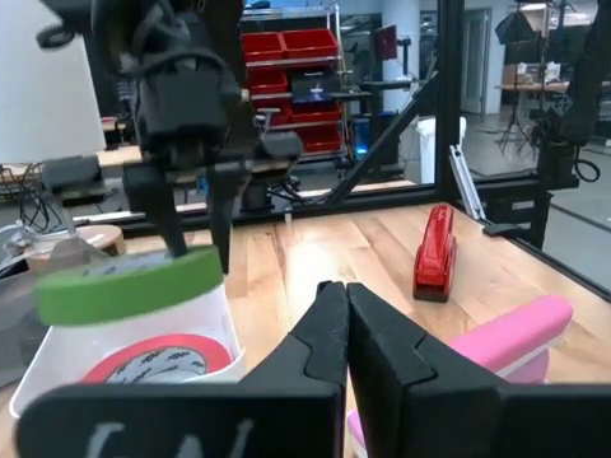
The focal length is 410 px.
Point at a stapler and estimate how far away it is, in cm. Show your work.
Location: (435, 258)
Edge pixels: (417, 250), (454, 255)
Apparent size = √((454 - 417)² + (255 - 250)²) = 37 px
True size ≈ 4.3 cm
Depth = focal length · true size / apparent size = 410 · 4.3 / 37 = 47.6 cm
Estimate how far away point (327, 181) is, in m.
3.779
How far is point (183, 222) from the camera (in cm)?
74.6
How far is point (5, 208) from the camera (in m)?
3.891
